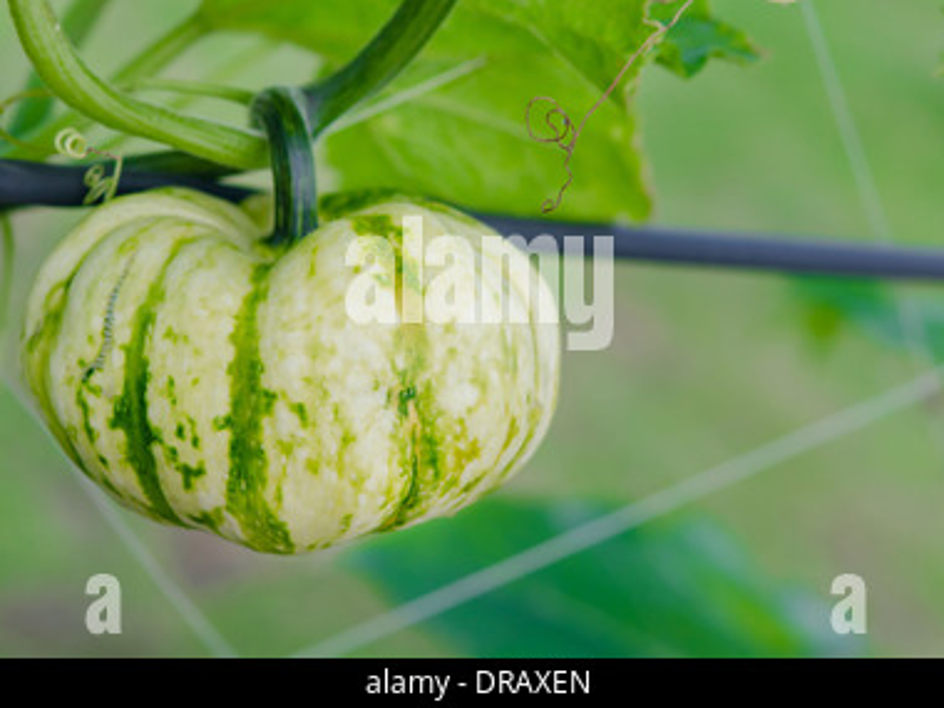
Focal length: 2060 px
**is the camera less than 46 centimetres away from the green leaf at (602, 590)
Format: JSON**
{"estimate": false}

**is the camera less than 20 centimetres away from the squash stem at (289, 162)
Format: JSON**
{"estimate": false}

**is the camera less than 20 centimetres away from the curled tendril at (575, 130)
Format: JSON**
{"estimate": false}

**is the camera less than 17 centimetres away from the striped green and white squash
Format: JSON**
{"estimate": false}

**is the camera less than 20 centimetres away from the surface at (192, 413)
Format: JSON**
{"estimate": false}

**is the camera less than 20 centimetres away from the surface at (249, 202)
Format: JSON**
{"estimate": false}

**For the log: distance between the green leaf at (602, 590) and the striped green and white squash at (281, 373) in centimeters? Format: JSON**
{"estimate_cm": 32.2}

